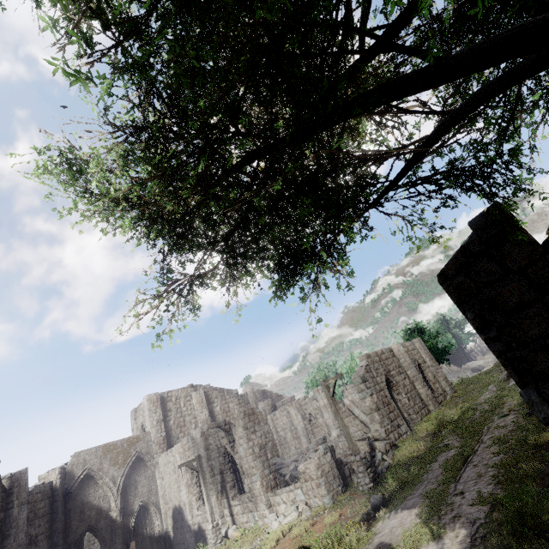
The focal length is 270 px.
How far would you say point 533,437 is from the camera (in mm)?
9070

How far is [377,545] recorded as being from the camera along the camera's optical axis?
7.19m

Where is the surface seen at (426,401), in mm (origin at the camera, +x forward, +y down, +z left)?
(22391, 10391, -12420)

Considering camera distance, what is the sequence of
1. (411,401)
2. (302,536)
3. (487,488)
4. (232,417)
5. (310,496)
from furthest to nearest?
(232,417) > (411,401) > (310,496) > (302,536) > (487,488)

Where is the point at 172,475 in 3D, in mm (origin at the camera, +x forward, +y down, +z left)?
(23656, 17336, 8760)

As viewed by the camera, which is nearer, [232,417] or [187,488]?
[187,488]

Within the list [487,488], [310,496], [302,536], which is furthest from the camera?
[310,496]

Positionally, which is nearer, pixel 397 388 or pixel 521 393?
pixel 521 393

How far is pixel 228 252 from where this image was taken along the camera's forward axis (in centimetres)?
463

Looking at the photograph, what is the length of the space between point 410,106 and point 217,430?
22582 millimetres

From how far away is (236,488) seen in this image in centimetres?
1812

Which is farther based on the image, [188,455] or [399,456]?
[188,455]

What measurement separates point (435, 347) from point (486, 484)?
2723 centimetres

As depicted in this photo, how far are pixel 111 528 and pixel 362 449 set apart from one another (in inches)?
822

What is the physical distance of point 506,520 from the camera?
599 cm

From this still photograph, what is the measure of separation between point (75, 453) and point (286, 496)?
19.1m

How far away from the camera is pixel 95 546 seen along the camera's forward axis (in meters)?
35.5

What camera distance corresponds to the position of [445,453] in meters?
11.6

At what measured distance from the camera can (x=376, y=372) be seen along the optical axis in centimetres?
2088

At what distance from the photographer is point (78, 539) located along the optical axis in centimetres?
1994

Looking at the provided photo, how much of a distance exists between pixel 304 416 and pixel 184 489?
14.7 m

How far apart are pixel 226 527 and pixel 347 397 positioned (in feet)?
49.6

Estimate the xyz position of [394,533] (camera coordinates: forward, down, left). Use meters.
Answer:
(7.42, 7.01, -3.23)
